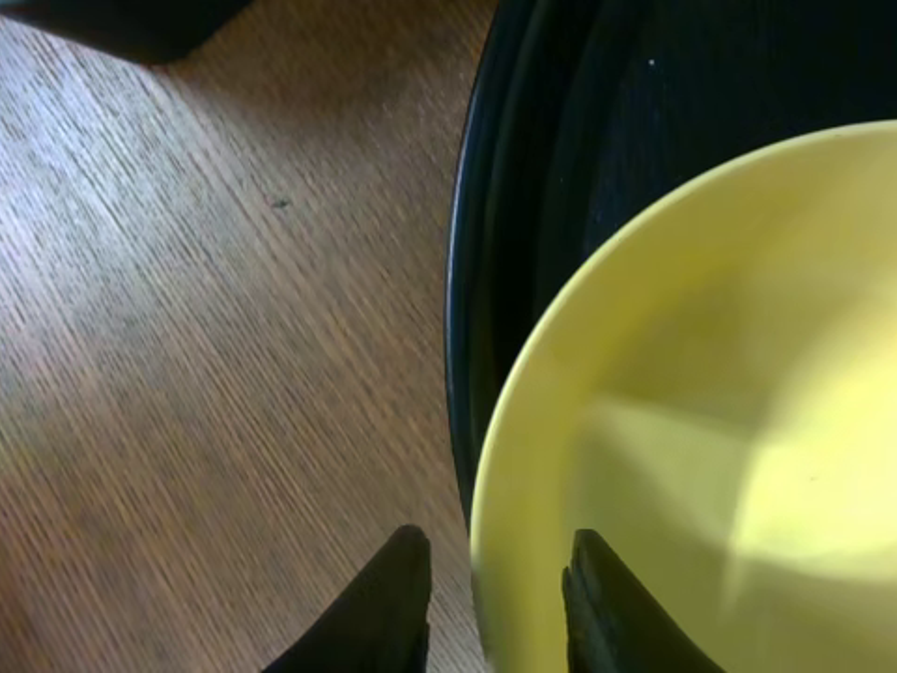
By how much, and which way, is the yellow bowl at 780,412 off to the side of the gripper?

Probably 5.6 centimetres right.

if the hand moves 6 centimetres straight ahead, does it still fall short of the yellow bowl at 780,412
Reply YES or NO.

NO

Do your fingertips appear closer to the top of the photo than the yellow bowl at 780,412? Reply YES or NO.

NO.

